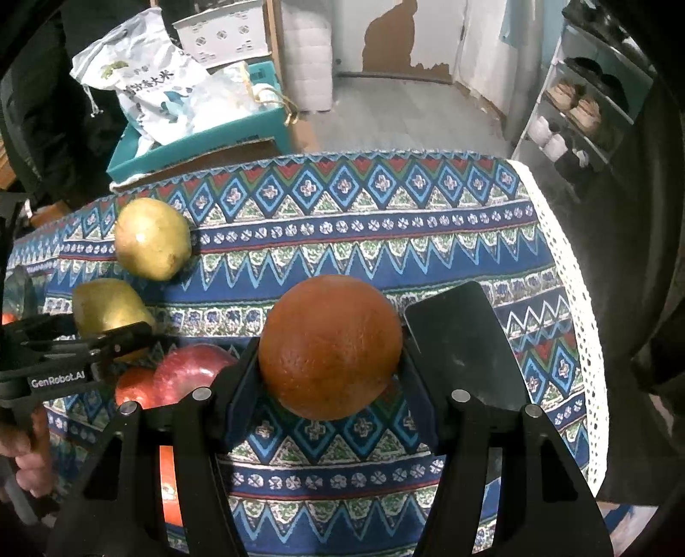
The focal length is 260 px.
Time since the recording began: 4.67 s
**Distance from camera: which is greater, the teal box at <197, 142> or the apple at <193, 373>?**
teal box

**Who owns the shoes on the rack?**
I can't tell from the photo who owns the shoes.

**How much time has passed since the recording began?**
4.67 s have passed since the recording began.

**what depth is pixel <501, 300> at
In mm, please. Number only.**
191

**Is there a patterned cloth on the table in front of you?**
Yes, a patterned cloth covers the table.

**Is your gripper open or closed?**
Open, around a round orange object

